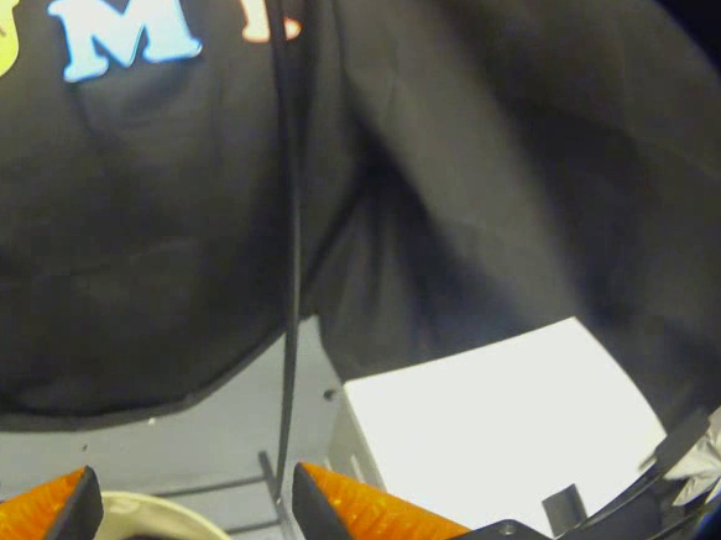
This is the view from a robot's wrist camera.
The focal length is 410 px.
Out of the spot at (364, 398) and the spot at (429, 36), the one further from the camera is the spot at (429, 36).
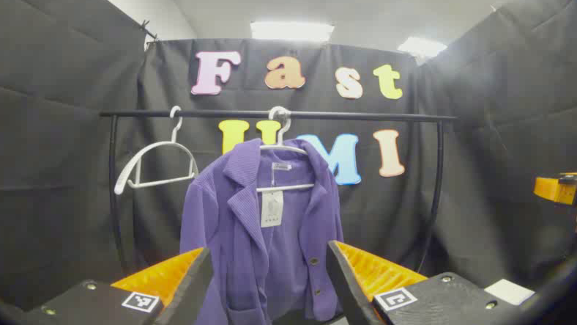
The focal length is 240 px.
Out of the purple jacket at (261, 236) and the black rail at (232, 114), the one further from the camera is the black rail.
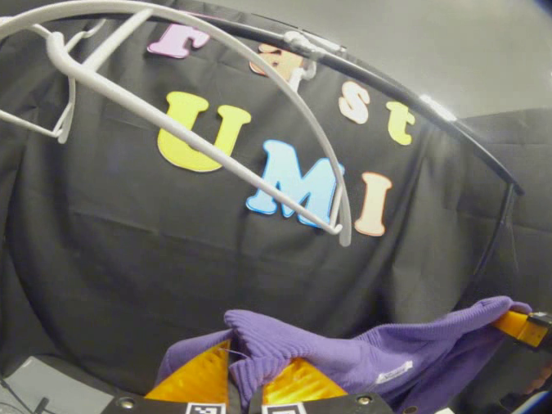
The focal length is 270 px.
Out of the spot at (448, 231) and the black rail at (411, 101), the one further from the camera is the spot at (448, 231).
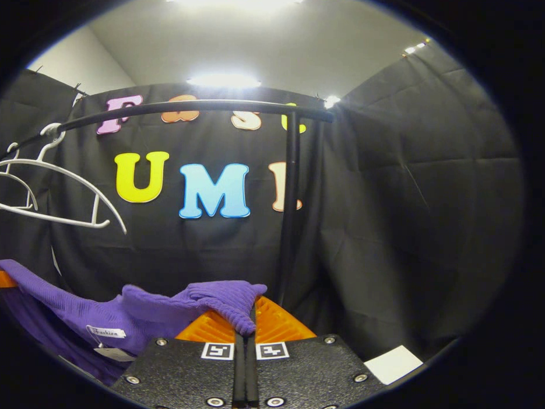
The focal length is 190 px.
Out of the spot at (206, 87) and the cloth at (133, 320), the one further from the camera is the spot at (206, 87).
